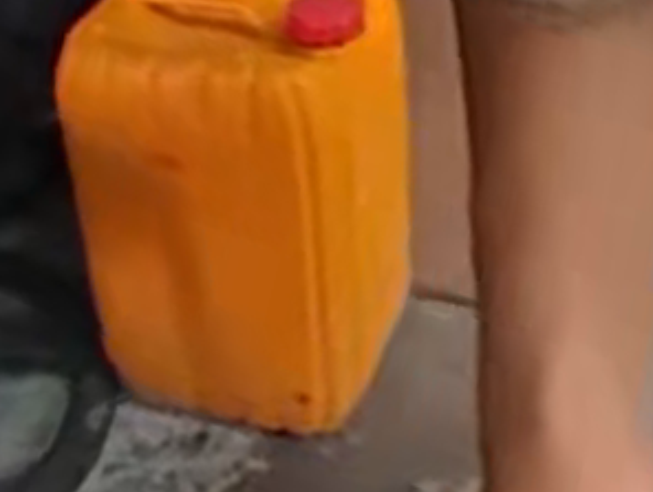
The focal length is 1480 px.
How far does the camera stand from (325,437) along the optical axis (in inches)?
54.12

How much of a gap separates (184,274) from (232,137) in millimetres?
136

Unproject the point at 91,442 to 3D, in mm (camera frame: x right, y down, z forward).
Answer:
(-223, 186, 1396)

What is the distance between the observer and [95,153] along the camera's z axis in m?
1.18

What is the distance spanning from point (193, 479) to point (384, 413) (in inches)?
7.39

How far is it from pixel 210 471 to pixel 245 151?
34.9 cm

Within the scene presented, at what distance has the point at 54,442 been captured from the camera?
139.1 cm

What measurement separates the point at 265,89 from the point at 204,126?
5.7cm

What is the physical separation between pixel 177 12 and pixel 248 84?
12.1cm

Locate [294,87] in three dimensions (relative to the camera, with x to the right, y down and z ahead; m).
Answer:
(-0.025, -0.126, 1.169)

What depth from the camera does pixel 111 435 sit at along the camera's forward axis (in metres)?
1.40

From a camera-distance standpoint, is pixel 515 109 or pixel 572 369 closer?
pixel 572 369

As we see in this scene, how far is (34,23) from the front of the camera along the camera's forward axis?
1.80 metres

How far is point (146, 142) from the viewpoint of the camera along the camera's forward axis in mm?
1164

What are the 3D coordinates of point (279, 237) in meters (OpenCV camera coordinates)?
(-0.039, -0.007, 1.212)

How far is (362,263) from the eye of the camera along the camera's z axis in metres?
1.28

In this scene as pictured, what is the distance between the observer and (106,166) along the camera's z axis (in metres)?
1.19

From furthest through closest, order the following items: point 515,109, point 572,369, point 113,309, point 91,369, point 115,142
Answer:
point 91,369
point 113,309
point 115,142
point 515,109
point 572,369

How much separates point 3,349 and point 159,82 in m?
0.45

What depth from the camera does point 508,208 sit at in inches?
14.55

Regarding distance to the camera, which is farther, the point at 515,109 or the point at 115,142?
the point at 115,142

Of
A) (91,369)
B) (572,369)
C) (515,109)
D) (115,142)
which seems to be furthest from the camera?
(91,369)

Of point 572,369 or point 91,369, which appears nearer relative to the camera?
point 572,369
